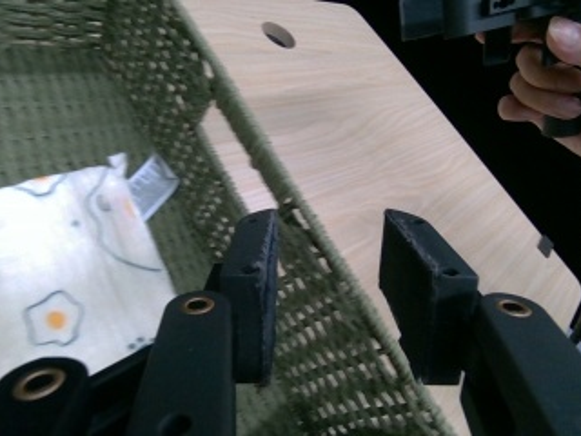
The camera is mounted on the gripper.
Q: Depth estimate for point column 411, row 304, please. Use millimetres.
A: About 85 millimetres
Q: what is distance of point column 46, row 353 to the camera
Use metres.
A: About 0.202 metres
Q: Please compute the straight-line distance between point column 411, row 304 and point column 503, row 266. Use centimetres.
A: About 48.1 centimetres
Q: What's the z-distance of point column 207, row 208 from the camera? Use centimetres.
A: About 27.1 centimetres
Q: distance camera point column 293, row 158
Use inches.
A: About 15.8 inches
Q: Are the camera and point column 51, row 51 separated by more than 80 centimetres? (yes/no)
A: No
